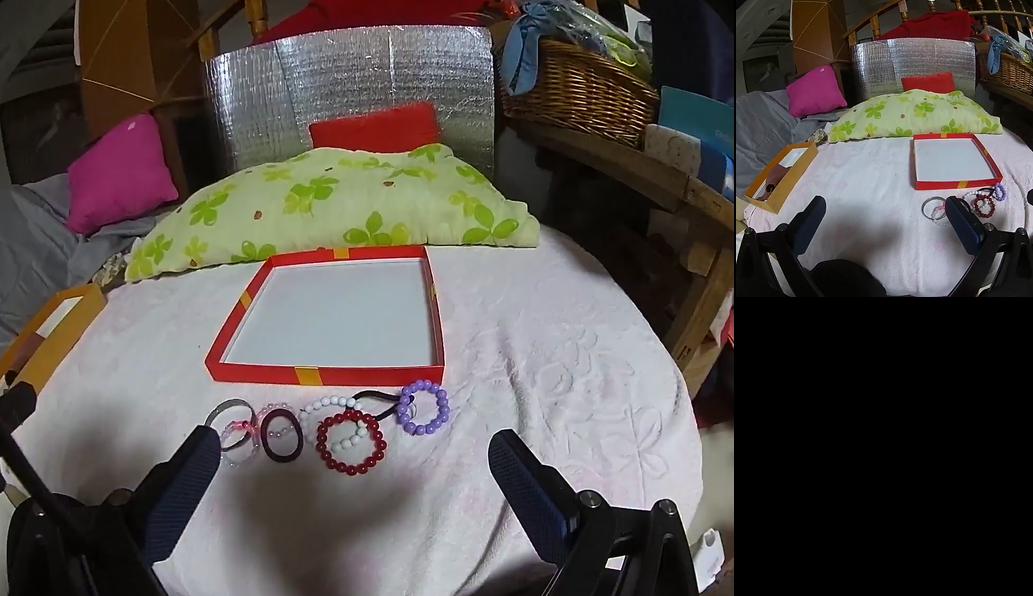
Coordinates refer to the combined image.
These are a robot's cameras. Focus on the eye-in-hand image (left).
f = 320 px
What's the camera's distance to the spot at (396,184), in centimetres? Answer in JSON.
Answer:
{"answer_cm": 57.8}
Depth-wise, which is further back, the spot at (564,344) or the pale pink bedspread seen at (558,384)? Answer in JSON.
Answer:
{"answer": "spot at (564,344)"}
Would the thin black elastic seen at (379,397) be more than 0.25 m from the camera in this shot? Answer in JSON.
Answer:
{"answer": true}
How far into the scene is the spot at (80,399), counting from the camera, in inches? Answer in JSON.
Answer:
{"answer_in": 13.0}
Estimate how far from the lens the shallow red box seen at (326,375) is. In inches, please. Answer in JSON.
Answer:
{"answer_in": 12.7}
